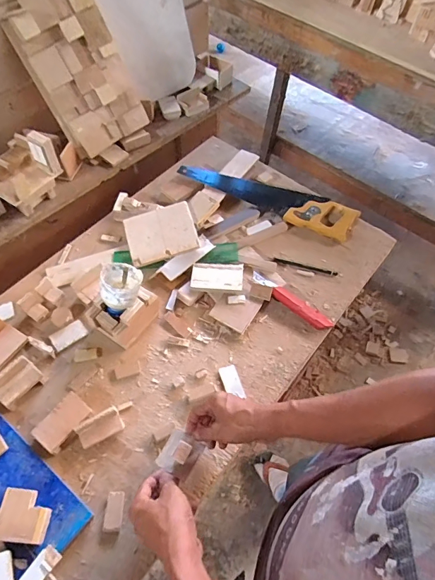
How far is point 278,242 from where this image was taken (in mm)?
845

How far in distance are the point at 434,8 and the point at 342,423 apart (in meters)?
1.403

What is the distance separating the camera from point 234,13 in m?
1.517

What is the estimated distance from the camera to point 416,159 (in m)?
2.133

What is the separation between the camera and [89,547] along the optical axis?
21.79 inches

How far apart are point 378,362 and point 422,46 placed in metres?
1.085

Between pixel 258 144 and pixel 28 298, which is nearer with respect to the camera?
pixel 28 298

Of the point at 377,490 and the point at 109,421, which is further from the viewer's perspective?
the point at 109,421

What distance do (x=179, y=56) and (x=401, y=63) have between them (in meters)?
0.745

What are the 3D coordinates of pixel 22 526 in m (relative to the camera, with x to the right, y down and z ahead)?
(-0.263, 0.319, 0.538)

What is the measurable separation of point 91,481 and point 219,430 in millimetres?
223

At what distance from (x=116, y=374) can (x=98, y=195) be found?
22.17 inches

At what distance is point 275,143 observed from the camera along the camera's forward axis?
70.01 inches

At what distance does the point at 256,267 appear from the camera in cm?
80.0

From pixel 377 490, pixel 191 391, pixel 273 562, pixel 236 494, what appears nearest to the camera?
pixel 377 490

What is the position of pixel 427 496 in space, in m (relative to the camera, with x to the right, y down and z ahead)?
(0.146, 0.143, 0.277)

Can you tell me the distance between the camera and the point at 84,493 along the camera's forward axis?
588 mm

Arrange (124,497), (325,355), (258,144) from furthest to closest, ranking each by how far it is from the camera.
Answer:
(258,144), (325,355), (124,497)

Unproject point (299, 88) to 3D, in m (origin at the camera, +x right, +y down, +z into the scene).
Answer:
(0.474, -1.172, 2.325)

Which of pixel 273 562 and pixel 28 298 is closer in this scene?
pixel 273 562

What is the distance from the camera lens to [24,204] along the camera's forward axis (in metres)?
0.826

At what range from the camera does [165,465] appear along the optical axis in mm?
585

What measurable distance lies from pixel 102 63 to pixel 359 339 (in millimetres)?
1266
